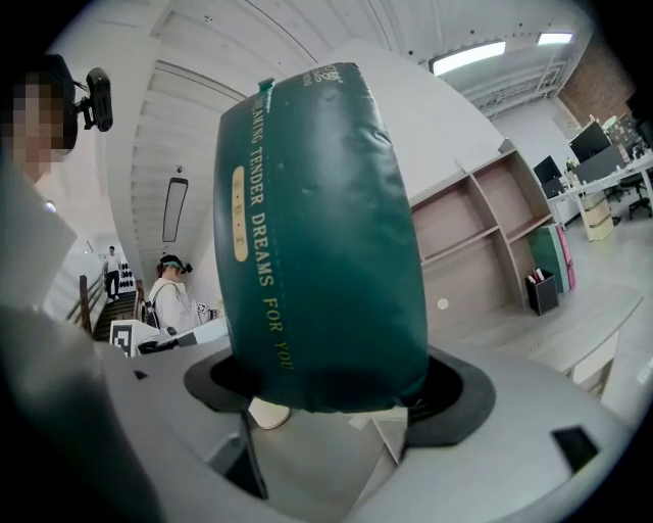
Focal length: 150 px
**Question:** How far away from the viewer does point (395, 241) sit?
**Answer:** 6.6 centimetres

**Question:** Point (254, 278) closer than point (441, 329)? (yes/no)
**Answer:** yes

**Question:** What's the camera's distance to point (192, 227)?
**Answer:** 202.7 centimetres

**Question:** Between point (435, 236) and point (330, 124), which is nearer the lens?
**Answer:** point (330, 124)

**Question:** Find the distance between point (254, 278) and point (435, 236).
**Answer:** 72.5 centimetres

